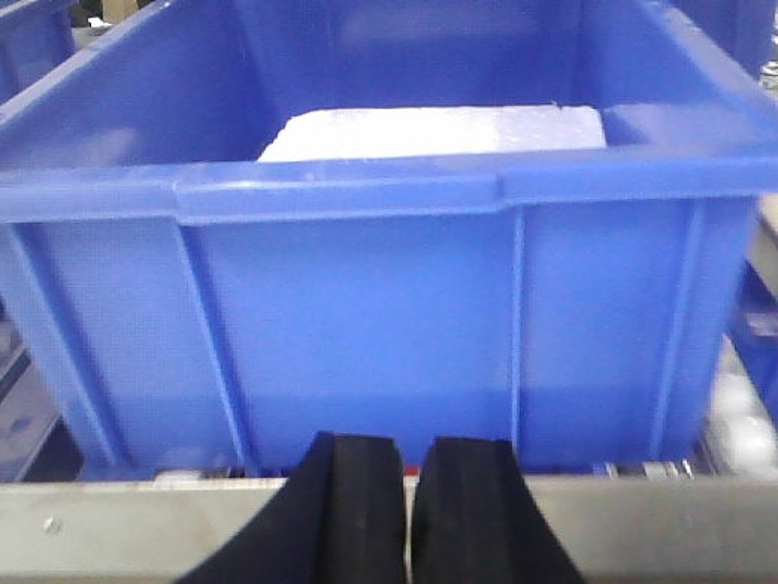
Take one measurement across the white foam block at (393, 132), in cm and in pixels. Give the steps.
Physical size ≈ 23.3 cm
Edges: (277, 136), (601, 125)
Apparent size = √((601 - 277)² + (136 - 125)²) = 324 px
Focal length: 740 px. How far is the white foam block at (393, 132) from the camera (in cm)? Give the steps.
Distance = focal length × physical size / apparent size = 740 × 23.3 / 324 = 53.2 cm
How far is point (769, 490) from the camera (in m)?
0.33
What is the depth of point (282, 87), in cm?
73.7
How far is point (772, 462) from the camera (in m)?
0.37
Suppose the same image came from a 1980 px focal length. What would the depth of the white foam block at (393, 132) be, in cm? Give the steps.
Distance = focal length × physical size / apparent size = 1980 × 23.3 / 324 = 142.4 cm
